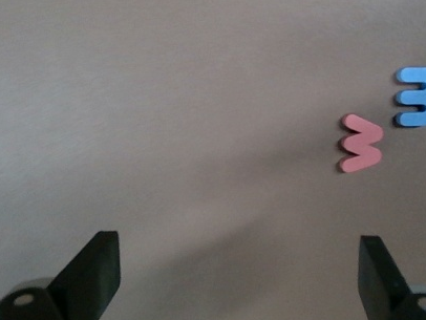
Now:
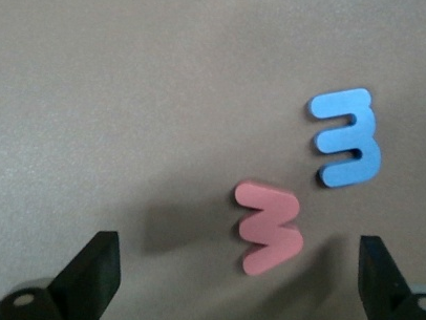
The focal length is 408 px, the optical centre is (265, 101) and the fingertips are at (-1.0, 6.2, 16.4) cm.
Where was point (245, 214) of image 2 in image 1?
[348, 134]
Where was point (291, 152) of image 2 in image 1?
[380, 101]
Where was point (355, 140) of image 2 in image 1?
[423, 99]
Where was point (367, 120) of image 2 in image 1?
out of view
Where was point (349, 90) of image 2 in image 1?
[424, 67]
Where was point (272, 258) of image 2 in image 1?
[362, 163]
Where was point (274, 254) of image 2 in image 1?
[363, 161]
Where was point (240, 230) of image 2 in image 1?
[344, 143]
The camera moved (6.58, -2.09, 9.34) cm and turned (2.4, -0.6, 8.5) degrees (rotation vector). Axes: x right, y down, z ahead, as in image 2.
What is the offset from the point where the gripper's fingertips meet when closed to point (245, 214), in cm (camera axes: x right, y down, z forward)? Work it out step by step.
Match in image 1: (348, 134)
Lens distortion: small
Without the rotation = (348, 134) rotated by (-2.4, 0.6, -8.5) degrees = (358, 138)
Shift in x = 358 - 245 = 113 px
Pixels from centre = 358 - 265 = 93 px
Depth = (focal length · move right - pixels from centre · move ahead) / shift = (408 · 6.58 - 93 · 9.34) / 113 = (2684.64 - 868.62) / 113 = 1816.02 / 113 = 16.1 cm
Right of the camera = (x - centre x) · depth / focal length = (245 - 265) · 16.1 / 408 = -0.8 cm
Down from the camera = (y - centre y) · depth / focal length = (214 - 101) · 16.1 / 408 = 4.5 cm
Offset = (right, down, depth) - fingertips = (-0.8, 4.5, 16.1) - (-1.0, 6.2, 16.4) = (0.2, -1.7, -0.3) cm
Would the fingertips close on that exact spot? no
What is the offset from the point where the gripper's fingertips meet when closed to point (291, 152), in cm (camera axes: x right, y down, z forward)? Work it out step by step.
Match in image 1: (380, 101)
Lens distortion: small
Without the rotation = (380, 101) rotated by (-2.4, 0.6, -8.5) degrees = (385, 101)
Shift in x = 385 - 291 = 94 px
Pixels from centre = 385 - 265 = 120 px
Depth = (focal length · move right - pixels from centre · move ahead) / shift = (408 · 6.58 - 120 · 9.34) / 94 = (2684.64 - 1120.8) / 94 = 1563.84 / 94 = 16.6 cm
Right of the camera = (x - centre x) · depth / focal length = (291 - 265) · 16.6 / 408 = 1.1 cm
Down from the camera = (y - centre y) · depth / focal length = (152 - 101) · 16.6 / 408 = 2.1 cm
Offset = (right, down, depth) - fingertips = (1.1, 2.1, 16.6) - (-1.0, 6.2, 16.4) = (2.1, -4.1, 0.2) cm
Would the fingertips close on that exact spot? no
